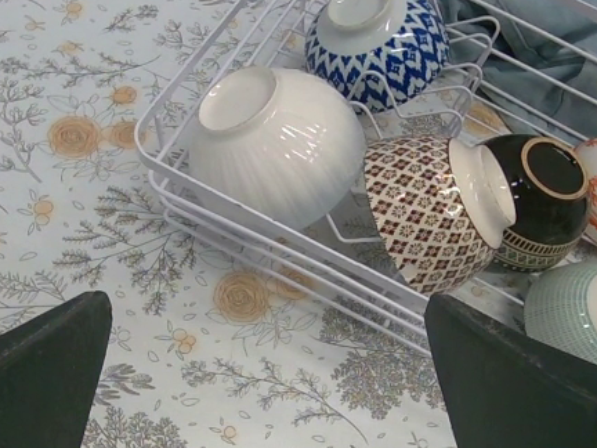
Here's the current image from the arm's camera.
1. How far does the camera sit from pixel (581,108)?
496 mm
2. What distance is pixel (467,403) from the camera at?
123 mm
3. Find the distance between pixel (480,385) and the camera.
115 mm
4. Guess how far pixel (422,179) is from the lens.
321 mm
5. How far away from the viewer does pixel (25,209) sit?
380 mm
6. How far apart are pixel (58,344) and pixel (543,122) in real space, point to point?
504 mm
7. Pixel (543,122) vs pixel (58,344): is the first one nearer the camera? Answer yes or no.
No
